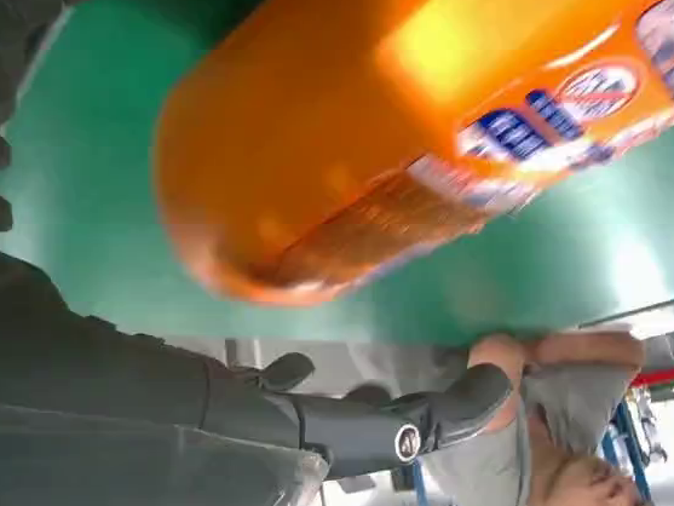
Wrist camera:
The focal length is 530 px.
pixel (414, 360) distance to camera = 856 mm.
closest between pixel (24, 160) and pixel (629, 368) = Pixel (24, 160).
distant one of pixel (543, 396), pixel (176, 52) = Pixel (543, 396).
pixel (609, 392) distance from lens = 936 mm.
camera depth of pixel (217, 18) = 162 mm.
